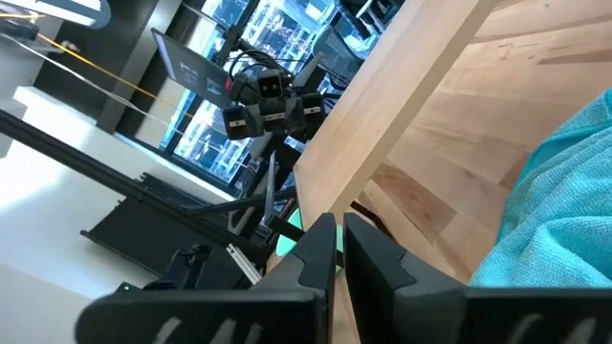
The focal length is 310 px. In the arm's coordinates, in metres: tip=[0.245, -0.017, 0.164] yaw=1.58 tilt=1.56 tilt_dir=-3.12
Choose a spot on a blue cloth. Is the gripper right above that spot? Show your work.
Blue cloth: pixel (551, 252)
Where the gripper would land: below the picture
Error right in the picture ≈ 0.032 m
Error up in the picture ≈ 0.059 m
Picture right, in the arm's axes = (cos(yaw), sin(yaw)) = (cos(1.58), sin(1.58)) = (-0.009, 1.000)
Picture up, in the arm's axes = (-sin(yaw), cos(yaw)) = (-1.000, -0.009)
Move = error right × picture right + error up × picture up = 0.032 × (-0.009, 1.000) + 0.059 × (-1.000, -0.009) = (-0.059, 0.031) m
New position = tip + move = (0.245, -0.017) + (-0.059, 0.031) = (0.186, 0.014) m
Length of the move = √((-0.059)² + 0.031²) = 0.067 m
Lined up (within 0.02 m)? 0.067 ≥ 0.02, so no
